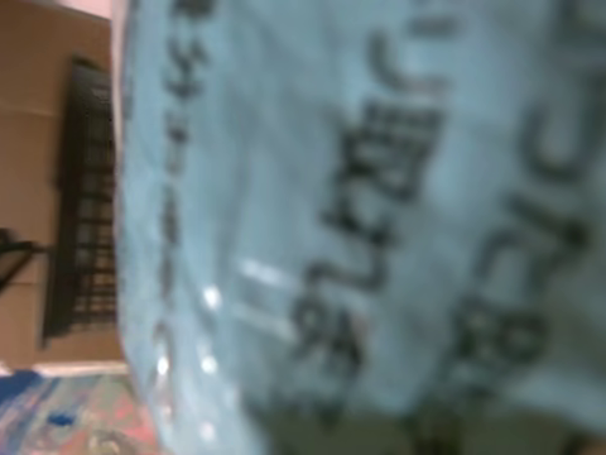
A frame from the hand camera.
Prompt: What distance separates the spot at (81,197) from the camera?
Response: 0.543 meters

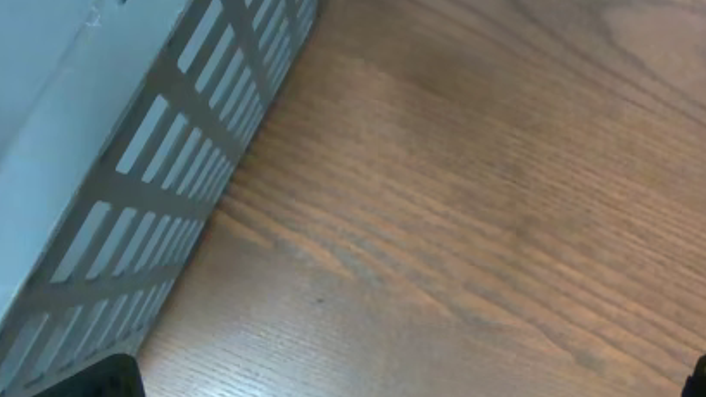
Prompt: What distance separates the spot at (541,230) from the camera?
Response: 0.378 meters

